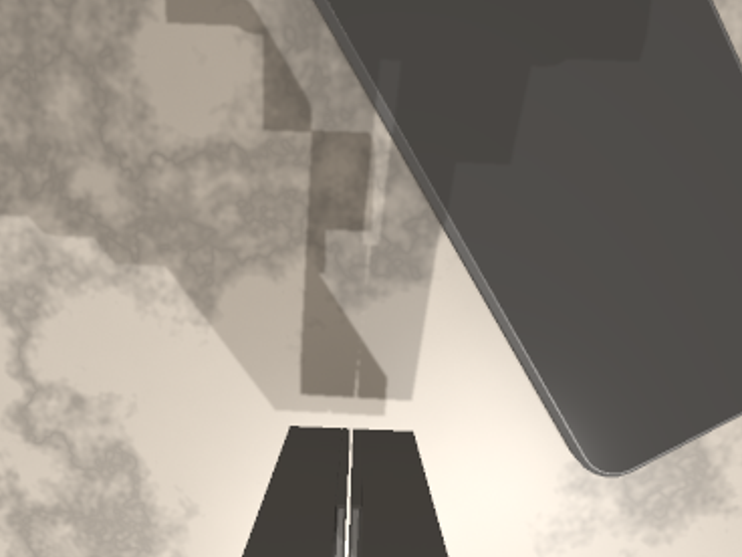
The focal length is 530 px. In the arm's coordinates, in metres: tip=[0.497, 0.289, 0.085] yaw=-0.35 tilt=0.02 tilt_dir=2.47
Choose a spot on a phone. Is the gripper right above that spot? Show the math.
Phone: at (583, 140)
Where the gripper would land: (352, 424)
Offset right in the picture ~ 0.053 m
Offset up in the picture ~ 0.077 m
Picture right, in the arm's axes = (cos(yaw), sin(yaw)) = (cos(-0.35), sin(-0.35)) = (0.939, -0.343)
Picture up, in the arm's axes = (-sin(yaw), cos(yaw)) = (0.343, 0.939)
Move = offset right * picture right + offset up * picture up = 0.053 * (0.939, -0.343) + 0.077 * (0.343, 0.939) = (0.076, 0.054) m
Target = tip + move = (0.497, 0.289) + (0.076, 0.054) = (0.573, 0.343) m
Length of the move = sqrt(0.076**2 + 0.054**2) = 0.093 m
Lined up (within 0.02 m)? 0.093 >= 0.02, so no
